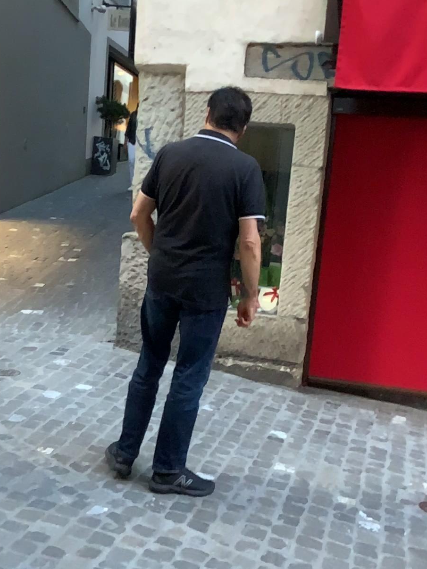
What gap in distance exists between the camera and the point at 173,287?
10.1ft

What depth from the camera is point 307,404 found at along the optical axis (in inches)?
188

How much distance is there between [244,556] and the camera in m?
2.72

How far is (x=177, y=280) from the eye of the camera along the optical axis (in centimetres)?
307

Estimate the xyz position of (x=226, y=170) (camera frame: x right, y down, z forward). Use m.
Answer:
(0.05, -0.44, 2.94)

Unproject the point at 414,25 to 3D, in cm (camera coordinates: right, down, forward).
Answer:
(105, -136, 401)

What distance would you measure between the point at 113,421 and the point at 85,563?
58.9 inches

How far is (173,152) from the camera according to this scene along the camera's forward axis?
9.86 ft

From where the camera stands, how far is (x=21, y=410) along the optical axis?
391 centimetres

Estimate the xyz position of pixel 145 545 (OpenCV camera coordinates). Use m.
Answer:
(-0.25, 0.95, 2.69)

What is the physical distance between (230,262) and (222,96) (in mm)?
657

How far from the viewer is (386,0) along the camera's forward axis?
4.04 m

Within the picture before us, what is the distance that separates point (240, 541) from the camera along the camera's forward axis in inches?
112

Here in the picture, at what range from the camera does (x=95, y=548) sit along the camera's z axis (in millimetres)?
2597
